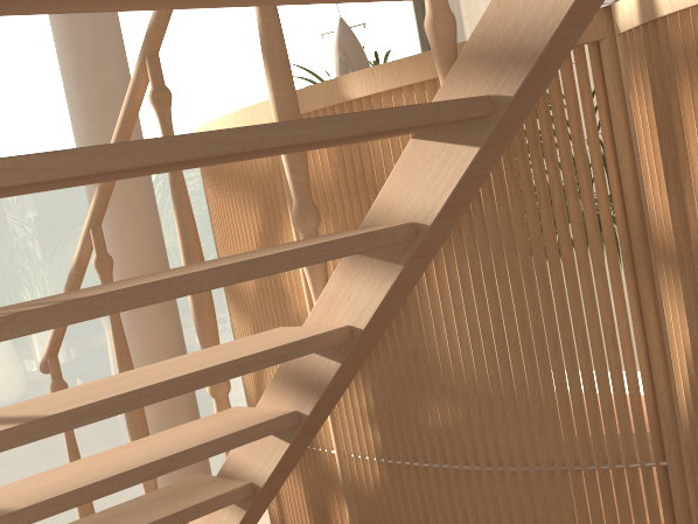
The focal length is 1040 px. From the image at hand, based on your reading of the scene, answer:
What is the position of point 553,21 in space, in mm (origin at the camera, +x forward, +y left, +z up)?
(1428, -280, 329)

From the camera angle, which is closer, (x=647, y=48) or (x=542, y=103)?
(x=647, y=48)

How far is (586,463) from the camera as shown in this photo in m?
1.84

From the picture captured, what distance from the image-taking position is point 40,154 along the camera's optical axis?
42.1 inches

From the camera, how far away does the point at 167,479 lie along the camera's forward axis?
3.10m

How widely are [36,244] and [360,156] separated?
3063mm

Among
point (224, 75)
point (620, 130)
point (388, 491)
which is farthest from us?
point (224, 75)

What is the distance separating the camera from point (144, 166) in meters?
1.15

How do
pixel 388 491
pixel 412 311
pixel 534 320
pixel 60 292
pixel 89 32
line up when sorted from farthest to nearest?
pixel 60 292 > pixel 89 32 > pixel 388 491 > pixel 412 311 > pixel 534 320

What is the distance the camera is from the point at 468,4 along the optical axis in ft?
20.3

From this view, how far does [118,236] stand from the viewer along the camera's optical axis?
305 centimetres

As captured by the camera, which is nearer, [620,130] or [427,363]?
[620,130]

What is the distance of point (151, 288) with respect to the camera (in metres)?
1.38

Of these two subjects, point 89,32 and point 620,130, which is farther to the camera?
point 89,32

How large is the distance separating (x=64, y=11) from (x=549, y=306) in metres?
1.05

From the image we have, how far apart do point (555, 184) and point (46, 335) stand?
11.3ft

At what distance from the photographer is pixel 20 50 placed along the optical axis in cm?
473

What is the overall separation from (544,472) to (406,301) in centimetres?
41

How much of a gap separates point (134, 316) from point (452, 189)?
1671 mm

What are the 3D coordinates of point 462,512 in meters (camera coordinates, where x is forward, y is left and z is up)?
(2.01, -0.22, -0.49)

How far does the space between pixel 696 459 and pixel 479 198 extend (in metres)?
0.58

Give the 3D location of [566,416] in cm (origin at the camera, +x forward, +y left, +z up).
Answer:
(185, -39, -28)

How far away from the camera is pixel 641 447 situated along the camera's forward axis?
1798 mm
